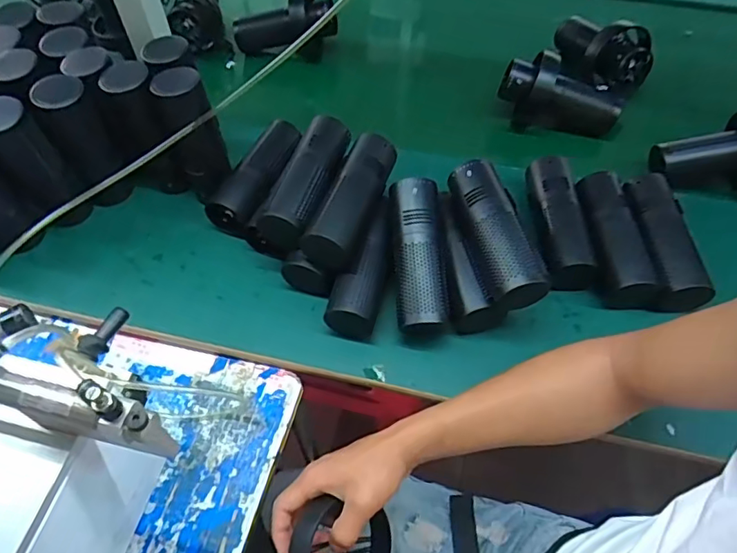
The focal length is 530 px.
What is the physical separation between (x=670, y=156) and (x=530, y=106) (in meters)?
0.188

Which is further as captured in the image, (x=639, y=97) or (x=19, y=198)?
(x=639, y=97)

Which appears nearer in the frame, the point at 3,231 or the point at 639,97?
the point at 3,231

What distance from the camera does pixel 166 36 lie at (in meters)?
0.634

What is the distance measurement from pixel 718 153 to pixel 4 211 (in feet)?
2.824

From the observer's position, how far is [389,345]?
1.888 ft

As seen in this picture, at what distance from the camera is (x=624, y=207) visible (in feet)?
2.050

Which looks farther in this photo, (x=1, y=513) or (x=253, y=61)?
(x=253, y=61)

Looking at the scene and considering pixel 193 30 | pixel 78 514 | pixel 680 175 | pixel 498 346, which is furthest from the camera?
pixel 193 30

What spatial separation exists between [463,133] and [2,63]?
24.21 inches

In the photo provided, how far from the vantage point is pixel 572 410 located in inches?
18.73

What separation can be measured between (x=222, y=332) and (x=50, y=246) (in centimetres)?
25.3

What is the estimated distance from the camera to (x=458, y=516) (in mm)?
567

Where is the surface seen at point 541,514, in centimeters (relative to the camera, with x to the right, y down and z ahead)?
(18.4, 25.4, 57.2)

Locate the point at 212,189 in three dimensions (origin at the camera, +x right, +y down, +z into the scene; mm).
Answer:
(-199, -111, 676)

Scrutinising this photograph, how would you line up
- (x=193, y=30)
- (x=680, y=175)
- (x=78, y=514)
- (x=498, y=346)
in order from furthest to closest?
(x=193, y=30) > (x=680, y=175) > (x=498, y=346) > (x=78, y=514)

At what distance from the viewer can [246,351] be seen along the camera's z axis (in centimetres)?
57.9

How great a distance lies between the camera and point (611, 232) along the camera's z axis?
1.982 ft

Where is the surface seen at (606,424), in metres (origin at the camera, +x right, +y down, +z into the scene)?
(0.211, 0.131, 0.479)

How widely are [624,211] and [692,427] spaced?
0.799 ft

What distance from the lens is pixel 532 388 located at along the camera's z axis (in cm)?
48.2

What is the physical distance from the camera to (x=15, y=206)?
609 millimetres

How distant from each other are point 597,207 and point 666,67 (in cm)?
43.9
